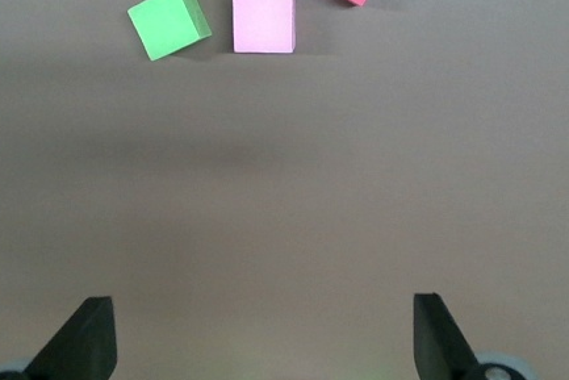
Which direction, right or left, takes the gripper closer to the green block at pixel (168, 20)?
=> left
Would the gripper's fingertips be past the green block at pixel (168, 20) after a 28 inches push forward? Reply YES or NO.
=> YES
